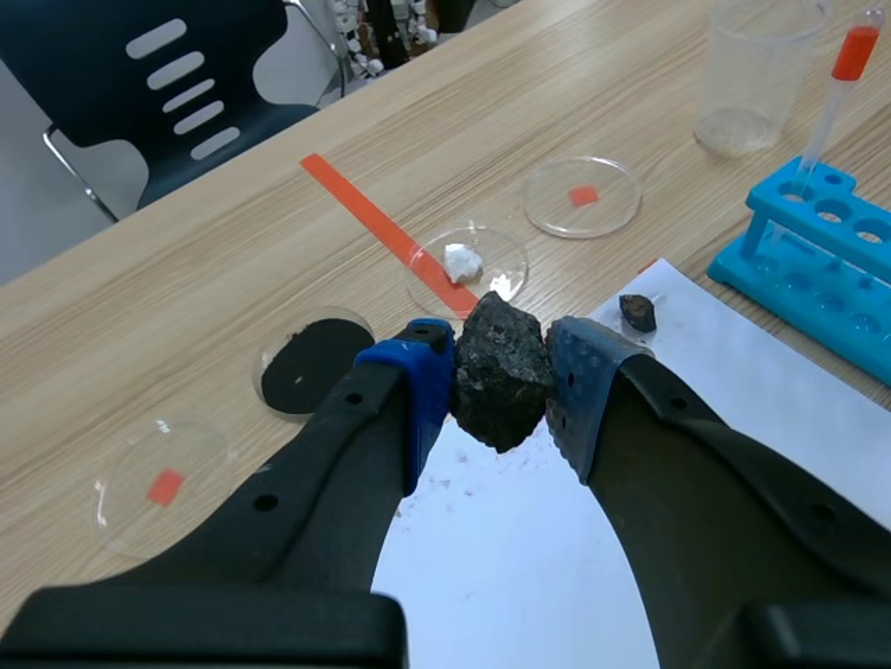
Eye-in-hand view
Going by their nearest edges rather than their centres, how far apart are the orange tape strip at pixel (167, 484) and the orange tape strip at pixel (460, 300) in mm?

208

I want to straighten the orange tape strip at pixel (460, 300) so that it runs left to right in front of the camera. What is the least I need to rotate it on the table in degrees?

54

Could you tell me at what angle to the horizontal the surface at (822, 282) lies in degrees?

3

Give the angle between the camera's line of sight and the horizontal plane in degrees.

53

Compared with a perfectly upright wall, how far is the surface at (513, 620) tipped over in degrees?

90

